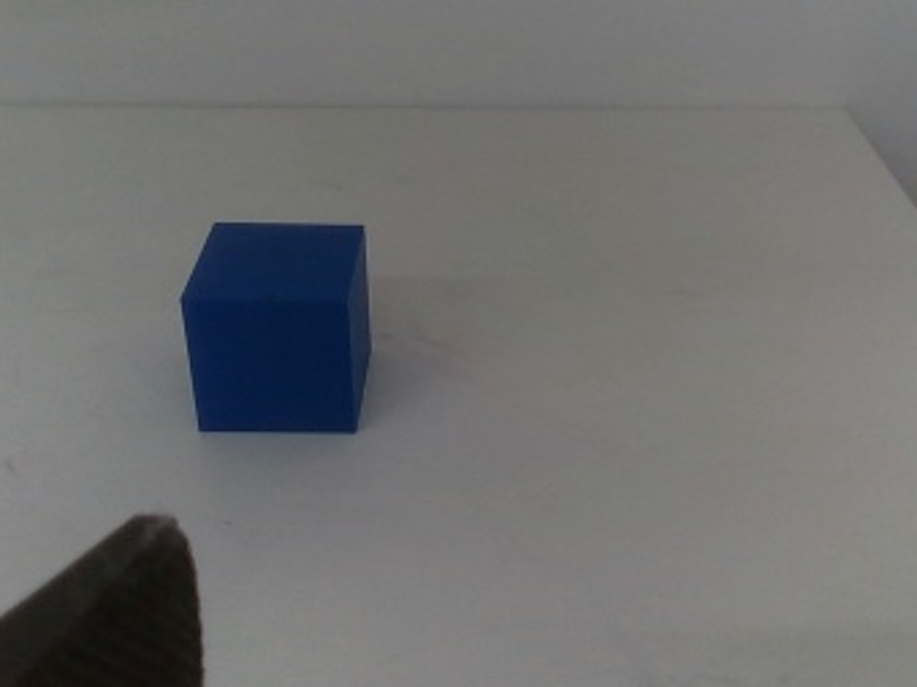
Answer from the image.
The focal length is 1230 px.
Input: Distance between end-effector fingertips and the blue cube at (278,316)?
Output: approx. 27.6 centimetres
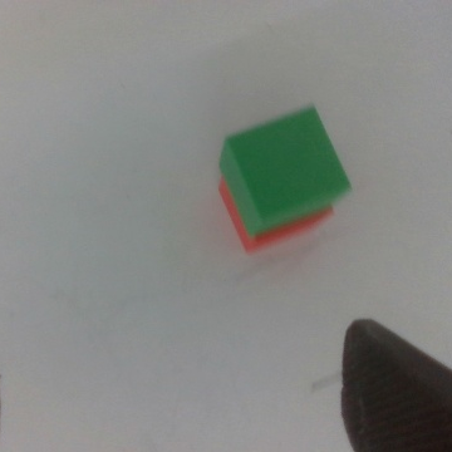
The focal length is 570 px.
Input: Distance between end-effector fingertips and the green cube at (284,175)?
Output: approx. 17.8 centimetres
